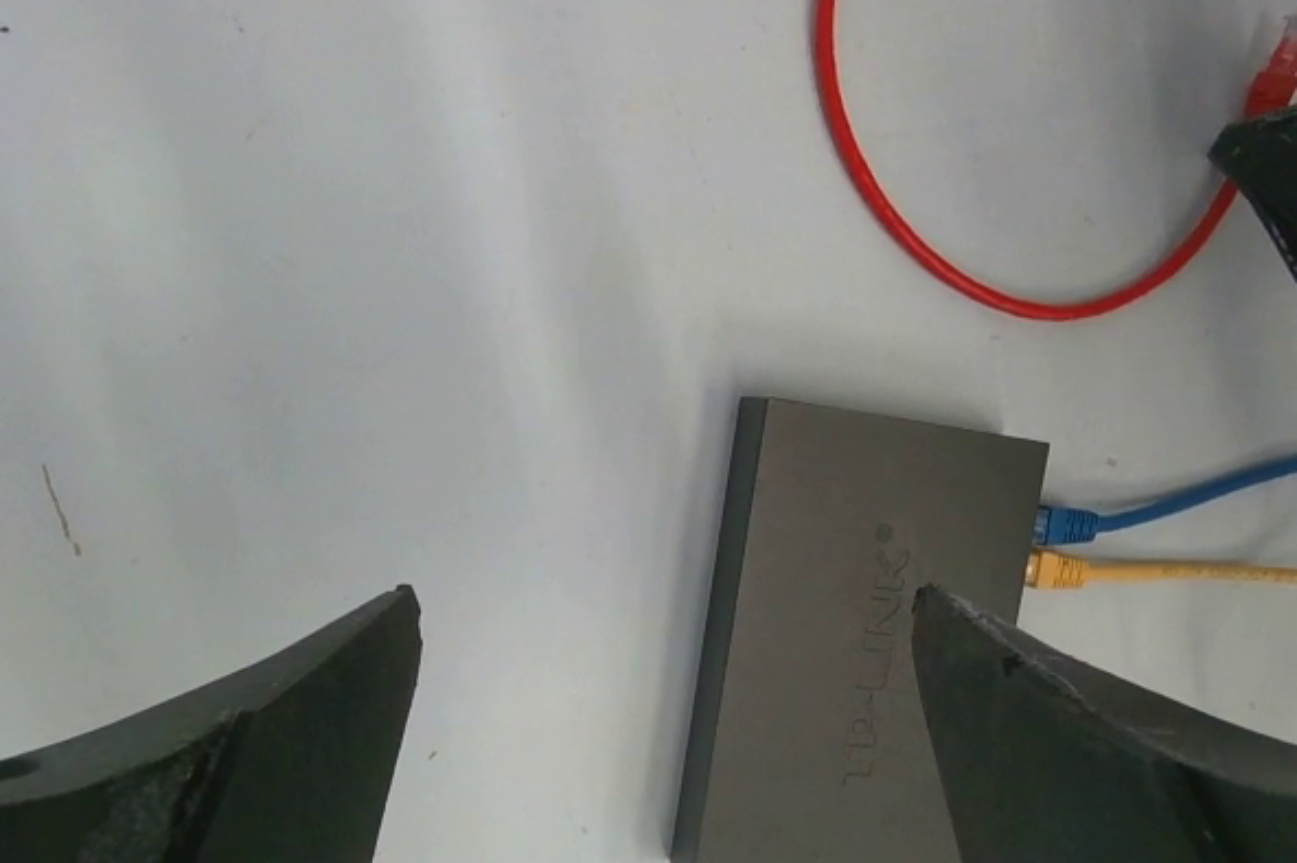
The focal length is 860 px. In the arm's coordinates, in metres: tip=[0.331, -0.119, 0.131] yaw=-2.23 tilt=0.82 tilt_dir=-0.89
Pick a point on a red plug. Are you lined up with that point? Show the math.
Red plug: at (1276, 82)
Where the gripper would land if lowered vertically: (576, 528)
Offset right in the picture: about 0.251 m
Offset up in the picture: about 0.151 m
Picture right, in the arm's axes = (cos(yaw), sin(yaw)) = (cos(-2.23), sin(-2.23)) = (-0.612, -0.790)
Picture up, in the arm's axes = (-sin(yaw), cos(yaw)) = (0.790, -0.612)
Move = offset right * picture right + offset up * picture up = 0.251 * (-0.612, -0.790) + 0.151 * (0.790, -0.612) = (-0.034, -0.291) m
Target = tip + move = (0.331, -0.119) + (-0.034, -0.291) = (0.297, -0.410) m
Distance to move = sqrt((-0.034)^2 + (-0.291)^2) = 0.293 m
Lined up (within 0.02 m)? 0.293 >= 0.02, so no
